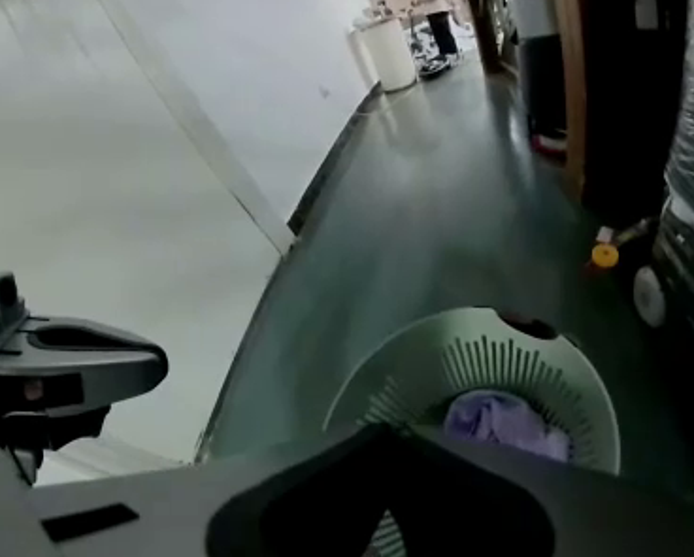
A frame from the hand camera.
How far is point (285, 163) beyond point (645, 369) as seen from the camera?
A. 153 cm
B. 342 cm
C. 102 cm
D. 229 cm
C. 102 cm
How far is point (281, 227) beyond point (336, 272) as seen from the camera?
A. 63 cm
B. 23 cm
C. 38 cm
B. 23 cm
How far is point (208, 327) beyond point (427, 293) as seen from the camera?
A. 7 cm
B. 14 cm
B. 14 cm
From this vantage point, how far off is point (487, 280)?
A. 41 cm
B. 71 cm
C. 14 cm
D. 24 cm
B. 71 cm
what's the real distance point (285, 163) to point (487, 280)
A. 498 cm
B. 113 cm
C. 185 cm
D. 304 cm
B. 113 cm
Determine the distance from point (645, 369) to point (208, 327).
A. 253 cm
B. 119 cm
B. 119 cm
